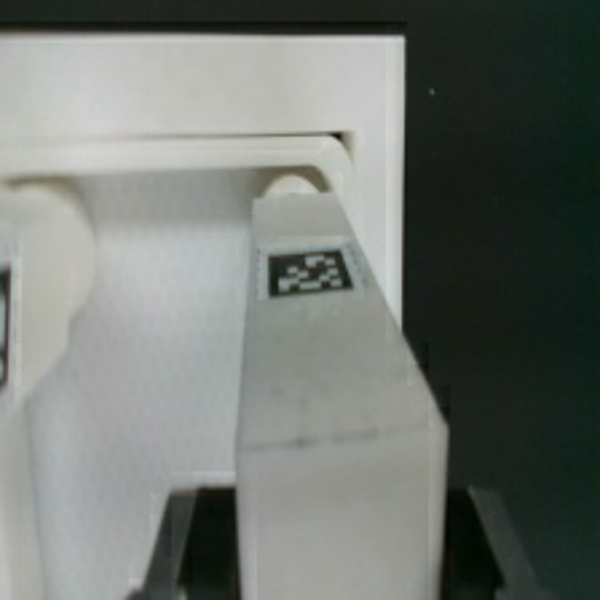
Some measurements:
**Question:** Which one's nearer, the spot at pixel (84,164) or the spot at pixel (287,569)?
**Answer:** the spot at pixel (287,569)

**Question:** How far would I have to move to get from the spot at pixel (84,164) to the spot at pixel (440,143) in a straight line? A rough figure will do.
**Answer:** approximately 16cm

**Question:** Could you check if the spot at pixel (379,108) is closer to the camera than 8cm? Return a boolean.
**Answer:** false

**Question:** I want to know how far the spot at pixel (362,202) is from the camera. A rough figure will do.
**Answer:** approximately 17cm

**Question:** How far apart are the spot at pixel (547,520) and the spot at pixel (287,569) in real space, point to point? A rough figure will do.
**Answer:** approximately 22cm

